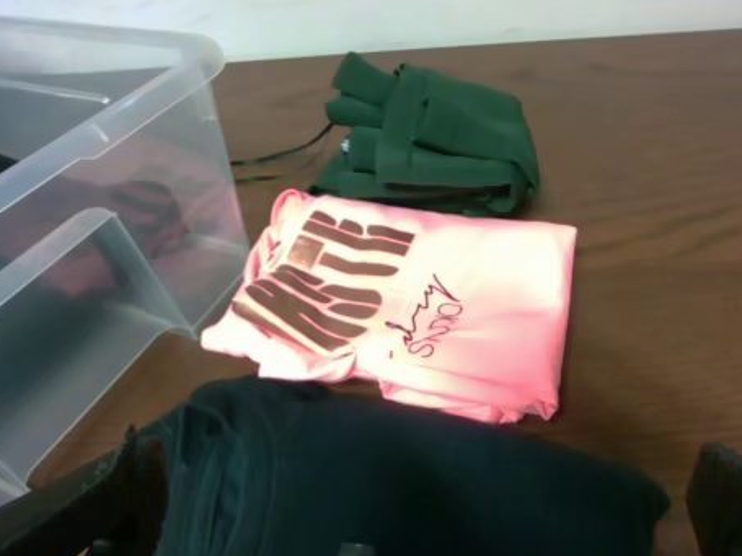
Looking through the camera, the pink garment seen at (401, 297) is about 26.5 centimetres away.
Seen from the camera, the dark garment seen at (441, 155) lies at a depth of 30.6 centimetres.
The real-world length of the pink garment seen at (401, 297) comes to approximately 16.1 centimetres.
